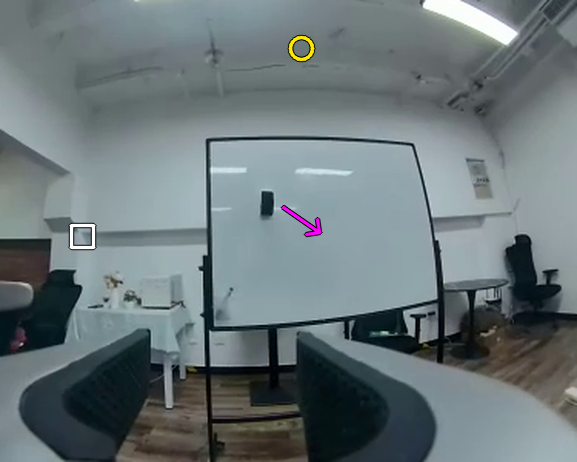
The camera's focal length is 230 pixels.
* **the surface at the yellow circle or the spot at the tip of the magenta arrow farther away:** The surface at the yellow circle.
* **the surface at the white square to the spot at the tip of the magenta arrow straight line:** 8ft.
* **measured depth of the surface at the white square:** 6ft.
